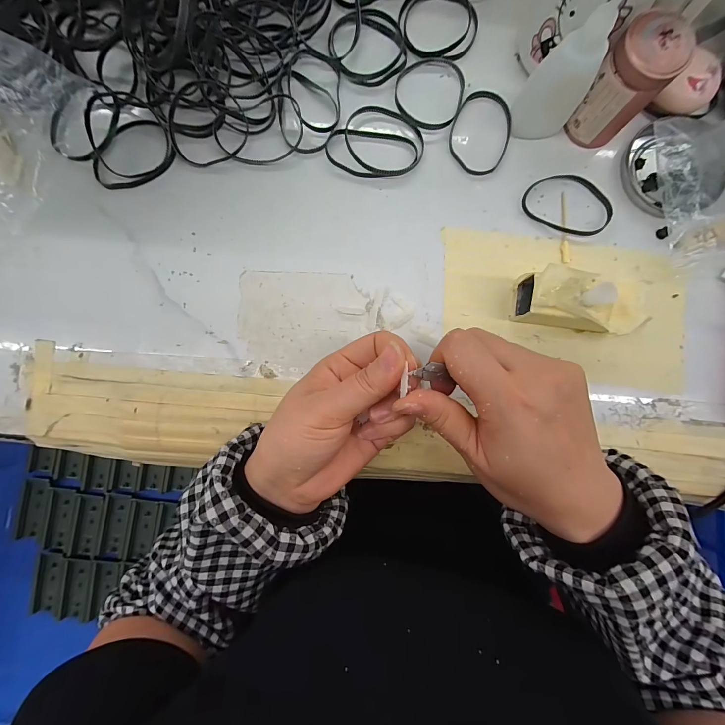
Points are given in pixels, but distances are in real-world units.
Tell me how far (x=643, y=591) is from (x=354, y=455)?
15.5 centimetres

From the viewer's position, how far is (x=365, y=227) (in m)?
0.264

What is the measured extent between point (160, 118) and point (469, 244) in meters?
0.266

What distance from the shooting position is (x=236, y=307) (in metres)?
0.260

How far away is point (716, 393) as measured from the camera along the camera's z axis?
0.863 feet

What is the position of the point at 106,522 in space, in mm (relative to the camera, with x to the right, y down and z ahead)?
(-410, 256, 521)

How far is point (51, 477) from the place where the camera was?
52.2cm

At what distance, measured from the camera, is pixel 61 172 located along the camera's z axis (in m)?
0.256

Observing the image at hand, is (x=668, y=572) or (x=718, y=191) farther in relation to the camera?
(x=718, y=191)

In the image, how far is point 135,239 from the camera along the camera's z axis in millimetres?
263

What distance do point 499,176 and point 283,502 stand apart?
0.967 feet

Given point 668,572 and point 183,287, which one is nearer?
point 668,572

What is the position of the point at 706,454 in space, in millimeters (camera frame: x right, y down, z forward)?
(270, 72, 255)

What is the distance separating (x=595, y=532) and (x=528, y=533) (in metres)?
0.045

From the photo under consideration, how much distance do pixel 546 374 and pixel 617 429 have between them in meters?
0.152

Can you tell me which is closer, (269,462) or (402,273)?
(269,462)

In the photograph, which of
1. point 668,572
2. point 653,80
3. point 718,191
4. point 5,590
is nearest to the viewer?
point 668,572

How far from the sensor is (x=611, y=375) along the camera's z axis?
262mm

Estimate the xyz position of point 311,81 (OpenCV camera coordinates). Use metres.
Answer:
(-0.042, -0.229, 0.266)

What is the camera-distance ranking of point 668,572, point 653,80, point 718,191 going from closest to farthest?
point 668,572 < point 653,80 < point 718,191

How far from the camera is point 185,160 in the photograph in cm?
26.4

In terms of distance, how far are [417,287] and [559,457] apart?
6.14 inches

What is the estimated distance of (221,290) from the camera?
25.9cm
